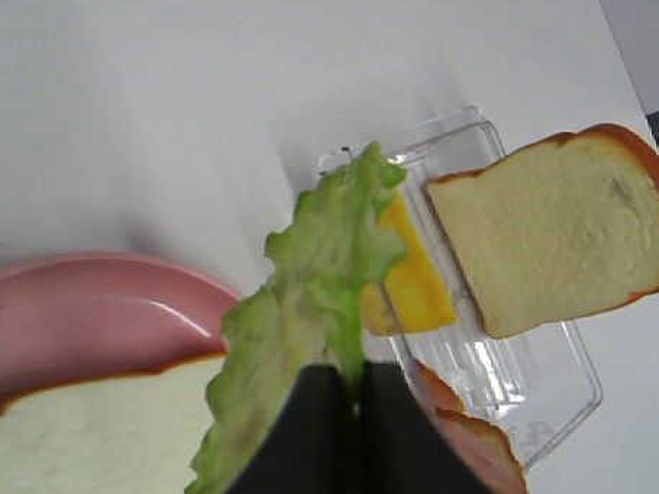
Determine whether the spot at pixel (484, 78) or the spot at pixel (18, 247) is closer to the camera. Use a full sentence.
Out of the spot at pixel (484, 78) and the spot at pixel (18, 247), closest to the camera is the spot at pixel (18, 247).
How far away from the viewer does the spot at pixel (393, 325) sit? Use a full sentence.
Seen from the camera, the spot at pixel (393, 325) lies at a depth of 35.3 centimeters.
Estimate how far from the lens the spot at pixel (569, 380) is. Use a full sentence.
Seen from the camera, the spot at pixel (569, 380) lies at a depth of 45.5 centimeters.
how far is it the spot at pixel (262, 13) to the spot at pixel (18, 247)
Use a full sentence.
The direct distance between the spot at pixel (262, 13) and the spot at pixel (18, 247) works out to 19.4 centimeters.
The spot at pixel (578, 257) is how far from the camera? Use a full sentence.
The spot at pixel (578, 257) has a depth from the camera of 39.3 centimeters.
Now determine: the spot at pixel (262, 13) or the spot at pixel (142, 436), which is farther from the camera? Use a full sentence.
Of the spot at pixel (262, 13) and the spot at pixel (142, 436), the one farther from the camera is the spot at pixel (262, 13).
